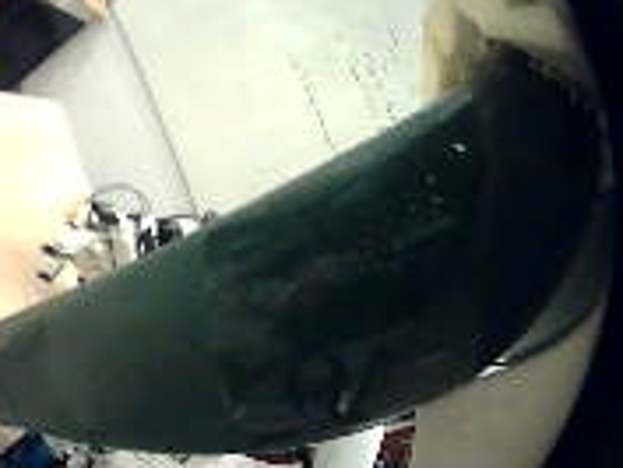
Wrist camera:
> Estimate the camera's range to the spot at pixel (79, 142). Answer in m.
0.884 m
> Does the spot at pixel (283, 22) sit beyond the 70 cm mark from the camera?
yep
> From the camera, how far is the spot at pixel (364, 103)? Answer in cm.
107.9 cm
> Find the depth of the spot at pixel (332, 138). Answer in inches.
43.2 in
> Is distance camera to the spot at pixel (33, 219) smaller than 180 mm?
nope
